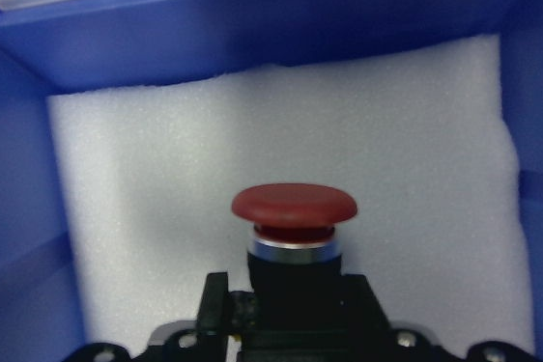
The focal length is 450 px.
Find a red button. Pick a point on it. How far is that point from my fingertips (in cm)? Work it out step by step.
Where the fingertips would meet: pixel (292, 299), depth ≈ 16.0 cm
Red button: pixel (272, 205), depth ≈ 13.5 cm
Forward = object depth - fingertip depth = 13.5 - 16.0 = -2.5 cm
Right of the fingertips ≈ -0.8 cm
Down from the fingertips ≈ -3.7 cm
Distance = sqrt(forward^2 + right^2 + down^2) = sqrt((-2.5)^2 + (-0.8)^2 + (-3.7)^2) = 4.5 cm
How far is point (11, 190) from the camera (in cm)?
14.3
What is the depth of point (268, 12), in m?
0.14
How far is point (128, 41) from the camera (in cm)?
15.0
